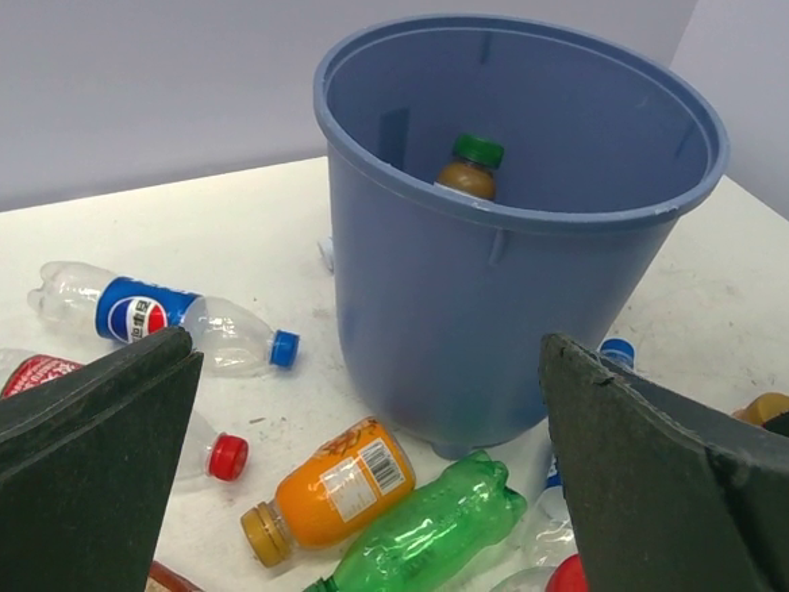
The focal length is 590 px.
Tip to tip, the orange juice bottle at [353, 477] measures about 117 millimetres.
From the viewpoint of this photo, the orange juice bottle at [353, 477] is 395 millimetres away.
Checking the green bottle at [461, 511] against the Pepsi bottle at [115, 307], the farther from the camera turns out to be the Pepsi bottle.
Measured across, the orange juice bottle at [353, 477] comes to 56 millimetres.
